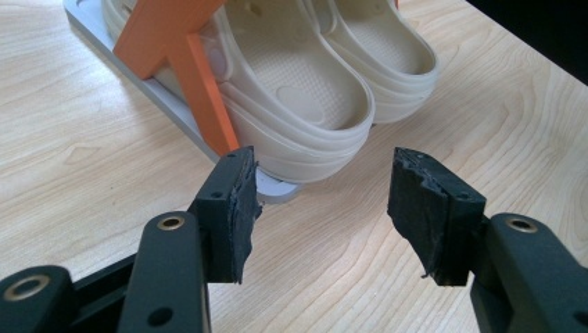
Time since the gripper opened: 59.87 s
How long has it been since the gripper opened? 59.87 s
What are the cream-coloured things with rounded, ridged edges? A pair of clogs
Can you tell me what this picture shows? A black two-fingered gripper is open in front of a pair of cream clogs on an orange and grey rack, above a light wood-grain surface.
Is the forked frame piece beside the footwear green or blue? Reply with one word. Orange
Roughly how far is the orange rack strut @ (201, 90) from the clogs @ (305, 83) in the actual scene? 8.0 cm
